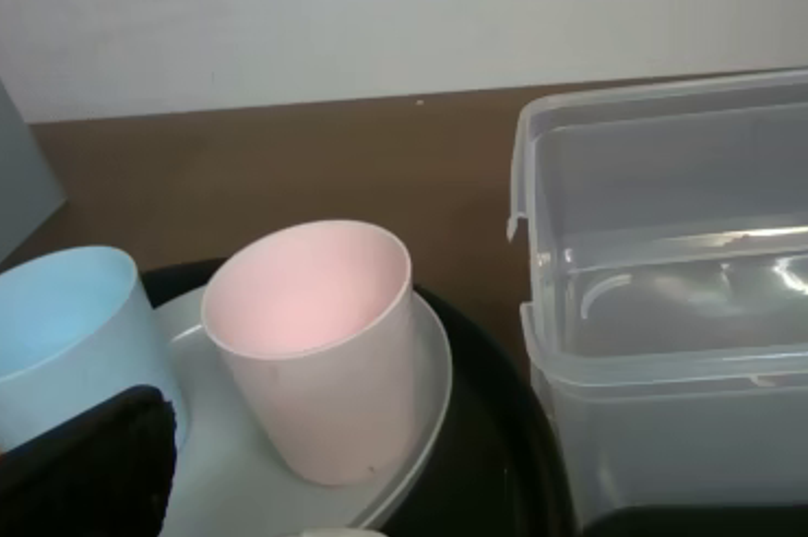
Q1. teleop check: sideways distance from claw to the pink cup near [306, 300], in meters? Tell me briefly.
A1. From here, 0.085 m to the left.

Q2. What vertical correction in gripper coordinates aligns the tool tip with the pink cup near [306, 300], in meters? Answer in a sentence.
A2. Move 0.104 m down.

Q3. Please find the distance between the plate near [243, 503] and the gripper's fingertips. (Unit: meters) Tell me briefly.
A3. About 0.240 m from the plate.

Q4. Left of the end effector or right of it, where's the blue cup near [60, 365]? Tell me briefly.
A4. My answer: left.

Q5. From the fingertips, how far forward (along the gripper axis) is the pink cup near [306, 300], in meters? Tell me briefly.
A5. Close to 0.175 m.

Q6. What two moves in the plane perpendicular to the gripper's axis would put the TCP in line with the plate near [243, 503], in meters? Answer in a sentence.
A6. Go 0.107 m to the left and 0.171 m down.

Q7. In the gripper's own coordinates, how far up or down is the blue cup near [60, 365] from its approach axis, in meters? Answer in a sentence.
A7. Shift 0.093 m down.

